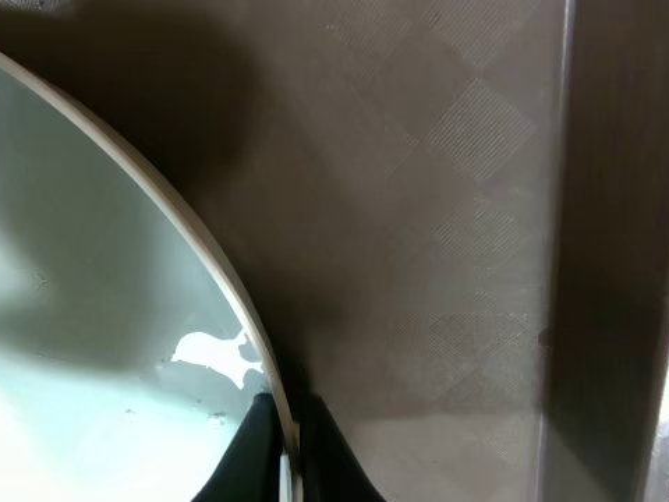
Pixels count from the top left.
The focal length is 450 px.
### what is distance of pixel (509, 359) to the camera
3.5 inches, roughly.

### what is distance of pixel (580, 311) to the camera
3.2 inches, roughly.

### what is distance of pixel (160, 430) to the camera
4.1 inches, roughly.

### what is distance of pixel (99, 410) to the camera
4.1 inches, roughly.

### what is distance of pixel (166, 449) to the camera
4.2 inches, roughly.

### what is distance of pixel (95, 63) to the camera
3.0 inches, roughly.

